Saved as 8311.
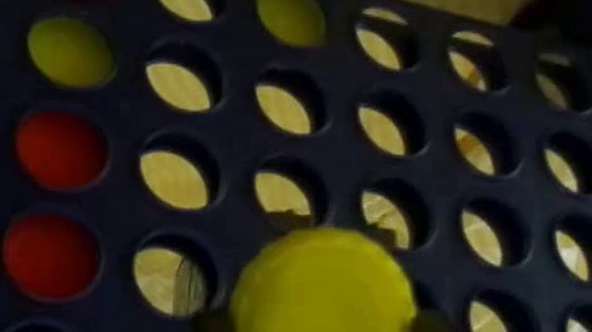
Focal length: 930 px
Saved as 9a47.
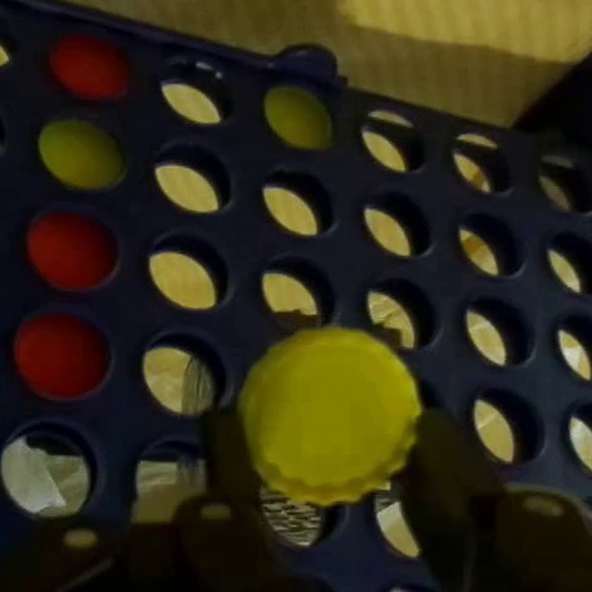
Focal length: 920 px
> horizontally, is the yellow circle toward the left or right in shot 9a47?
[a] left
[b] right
[a]
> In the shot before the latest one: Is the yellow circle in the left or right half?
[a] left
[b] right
[a]
